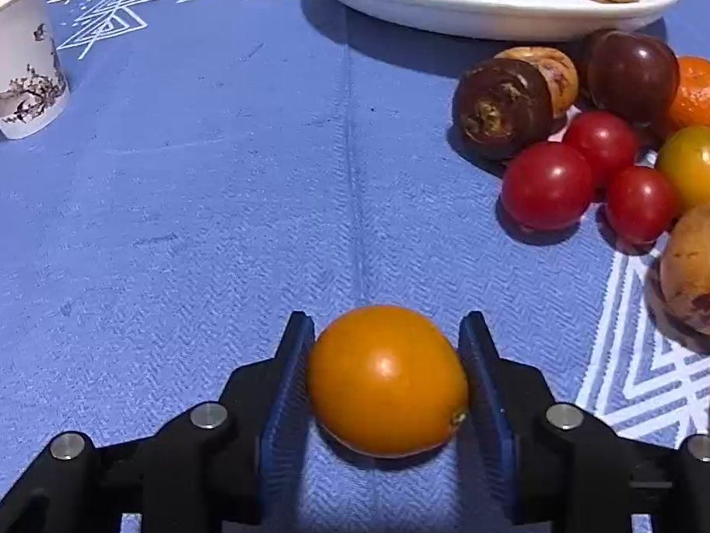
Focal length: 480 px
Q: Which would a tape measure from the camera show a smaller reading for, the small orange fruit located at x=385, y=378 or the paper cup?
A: the small orange fruit
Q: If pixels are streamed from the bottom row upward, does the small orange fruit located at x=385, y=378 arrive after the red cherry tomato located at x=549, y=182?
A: no
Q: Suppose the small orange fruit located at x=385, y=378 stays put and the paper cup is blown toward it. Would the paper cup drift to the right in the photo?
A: yes
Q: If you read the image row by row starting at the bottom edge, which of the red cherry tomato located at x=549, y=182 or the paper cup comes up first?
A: the red cherry tomato
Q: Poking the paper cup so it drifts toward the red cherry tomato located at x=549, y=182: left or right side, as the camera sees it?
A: left
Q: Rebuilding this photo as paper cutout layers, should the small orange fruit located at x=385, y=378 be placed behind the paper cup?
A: no
